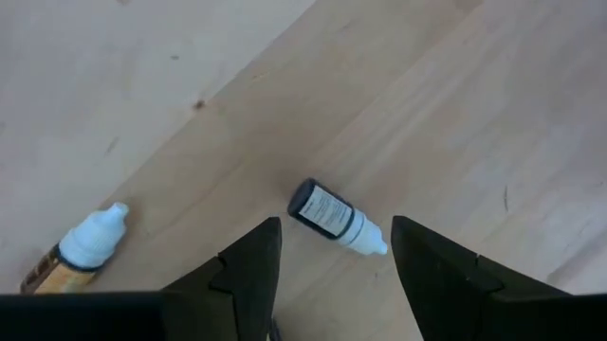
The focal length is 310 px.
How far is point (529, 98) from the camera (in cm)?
14.1
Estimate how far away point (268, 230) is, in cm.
9.2
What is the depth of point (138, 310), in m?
0.036
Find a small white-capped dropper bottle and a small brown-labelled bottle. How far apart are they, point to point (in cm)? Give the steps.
Small white-capped dropper bottle: pixel (64, 271), depth ≈ 11.2 cm
Small brown-labelled bottle: pixel (319, 208), depth ≈ 11.9 cm
Difference across the image ≈ 9.7 cm
Depth difference = 11.9 - 11.2 = 0.7 cm
Straight-line distance = sqrt(difference across the image^2 + depth difference^2) = sqrt(9.7^2 + 0.7^2) = 9.7 cm
